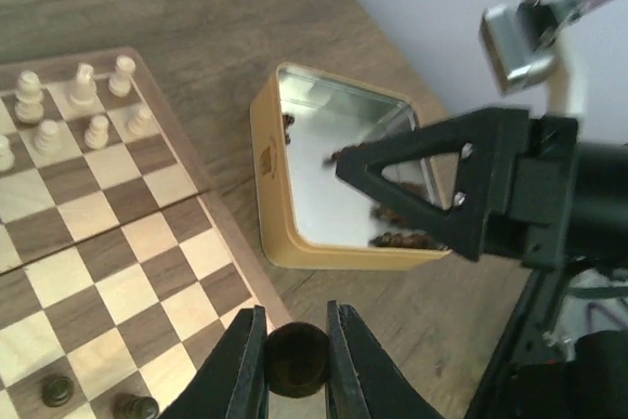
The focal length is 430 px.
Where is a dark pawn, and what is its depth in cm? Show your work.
Position in the image: (57, 387)
Edges: (57, 375), (57, 406)
Size in pixels = 406 - 375 = 31 px
Physical size ≈ 1.6 cm
Distance = focal length × physical size / size in pixels = 430 × 1.6 / 31 = 22.2 cm
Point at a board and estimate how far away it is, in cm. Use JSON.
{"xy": [118, 308], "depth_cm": 26.9}
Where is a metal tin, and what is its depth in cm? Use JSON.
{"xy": [319, 224], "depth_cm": 41.0}
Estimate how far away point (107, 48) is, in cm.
38.0
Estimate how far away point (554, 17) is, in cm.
19.1
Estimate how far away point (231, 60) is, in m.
0.450
